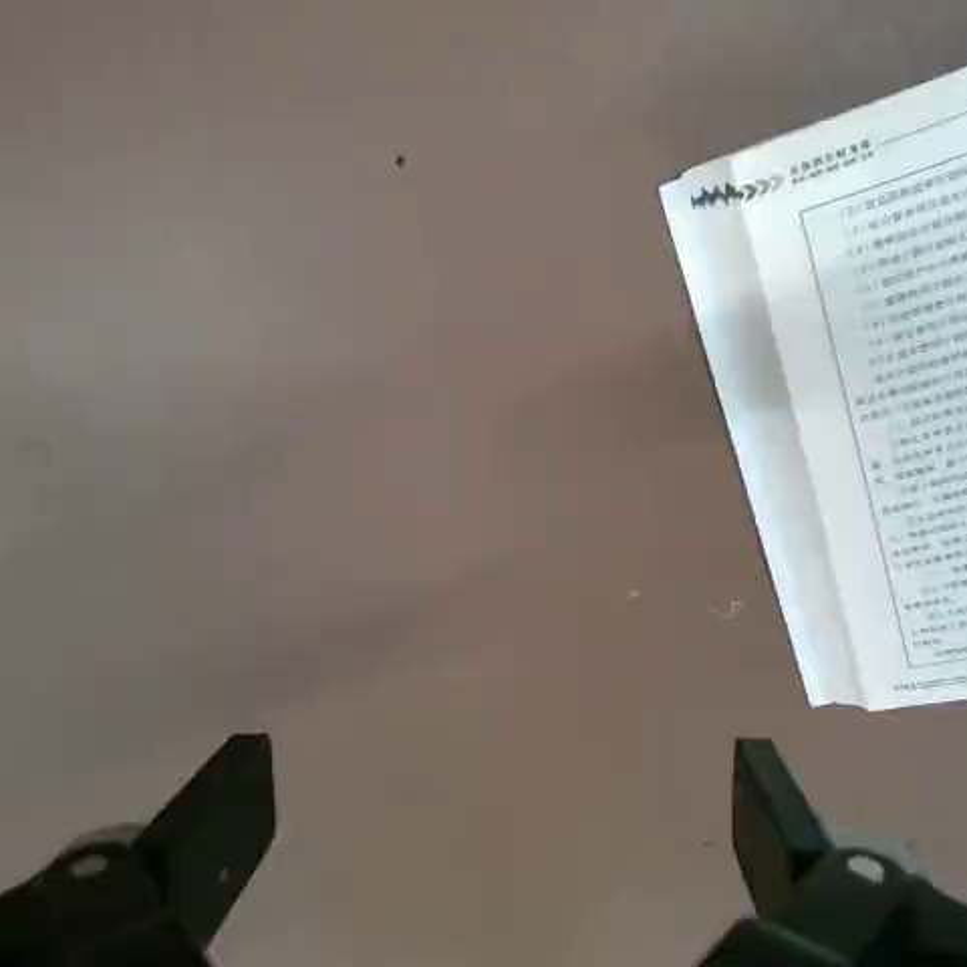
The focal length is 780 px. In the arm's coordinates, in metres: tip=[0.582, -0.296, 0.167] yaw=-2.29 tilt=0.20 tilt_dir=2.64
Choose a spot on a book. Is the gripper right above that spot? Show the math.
Book: pixel (937, 277)
Where the gripper would land: (516, 483)
Error right in the picture ≈ 0.144 m
Error up in the picture ≈ 0.082 m
Picture right, in the arm's axes = (cos(yaw), sin(yaw)) = (cos(-2.29), sin(-2.29)) = (-0.659, -0.752)
Picture up, in the arm's axes = (-sin(yaw), cos(yaw)) = (0.752, -0.659)
Move = error right × picture right + error up × picture up = 0.144 × (-0.659, -0.752) + 0.082 × (0.752, -0.659) = (-0.033, -0.162) m
Target = tip + move = (0.582, -0.296) + (-0.033, -0.162) = (0.549, -0.458) m
Length of the move = √((-0.033)² + (-0.162)²) = 0.165 m
Lined up (within 0.02 m)? 0.165 ≥ 0.02, so no
